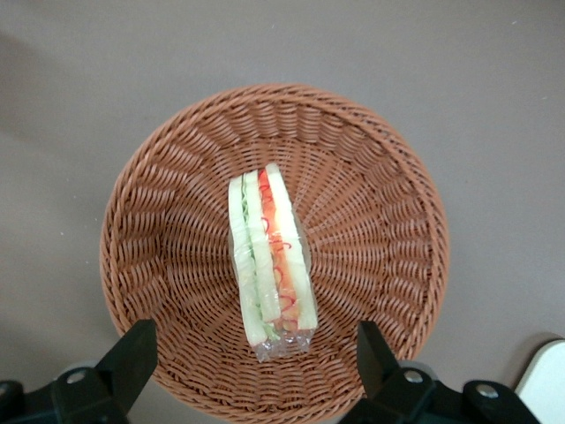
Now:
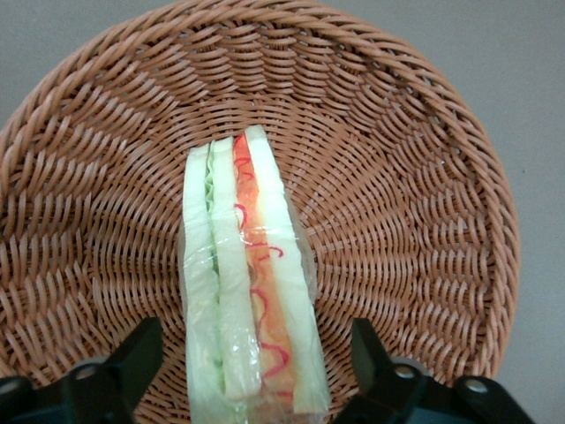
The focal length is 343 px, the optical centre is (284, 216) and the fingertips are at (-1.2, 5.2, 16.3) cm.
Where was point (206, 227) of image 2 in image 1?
[245, 232]
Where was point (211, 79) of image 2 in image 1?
[242, 132]
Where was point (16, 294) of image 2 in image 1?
[127, 276]
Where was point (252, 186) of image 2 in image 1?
[271, 206]
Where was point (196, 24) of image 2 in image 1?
[233, 105]
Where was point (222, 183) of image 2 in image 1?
[252, 203]
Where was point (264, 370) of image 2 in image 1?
[281, 307]
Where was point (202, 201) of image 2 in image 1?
[241, 216]
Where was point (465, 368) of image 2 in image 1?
[416, 319]
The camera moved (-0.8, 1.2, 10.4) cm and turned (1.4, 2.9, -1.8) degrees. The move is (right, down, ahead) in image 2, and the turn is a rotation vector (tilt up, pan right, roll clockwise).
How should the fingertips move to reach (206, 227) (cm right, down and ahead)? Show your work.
In image 1: (245, 232)
Lens distortion: small
With the camera's turn undone = (245, 232) rotated by (-1.4, -2.9, 1.8) degrees = (227, 239)
Shift in x = 227 - 206 = 21 px
Pixels from centre = 227 - 284 = -57 px
Depth = (focal length · move right - pixels from centre · move ahead) / shift = (343 · (-0.8) - (-57) · 10.4) / 21 = (-274.4 - (-592.8)) / 21 = 318.4 / 21 = 15.2 cm
Right of the camera = (x - centre x) · depth / focal length = (206 - 284) · 15.2 / 343 = -3.5 cm
Down from the camera = (y - centre y) · depth / focal length = (227 - 216) · 15.2 / 343 = 0.5 cm
Offset = (right, down, depth) - fingertips = (-3.5, 0.5, 15.2) - (-1.2, 5.2, 16.3) = (-2.3, -4.7, -1.1) cm
If I closed now, would that point be between the fingertips? no
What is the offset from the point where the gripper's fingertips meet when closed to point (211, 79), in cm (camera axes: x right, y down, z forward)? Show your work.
In image 1: (242, 132)
Lens distortion: small
With the camera's turn undone = (242, 132) rotated by (-1.4, -2.9, 1.8) degrees = (227, 139)
Shift in y = 139 - 79 = 60 px
Pixels from centre = 139 - 216 = -77 px
Depth = (focal length · move down - pixels from centre · move ahead) / shift = (343 · 1.2 - (-77) · 10.4) / 60 = (411.6 - (-800.8)) / 60 = 1212.4 / 60 = 20.2 cm
Right of the camera = (x - centre x) · depth / focal length = (211 - 284) · 20.2 / 343 = -4.3 cm
Down from the camera = (y - centre y) · depth / focal length = (79 - 216) · 20.2 / 343 = -8.1 cm
Offset = (right, down, depth) - fingertips = (-4.3, -8.1, 20.2) - (-1.2, 5.2, 16.3) = (-3.1, -13.3, 3.9) cm
If I closed now, would that point be between the fingertips? no
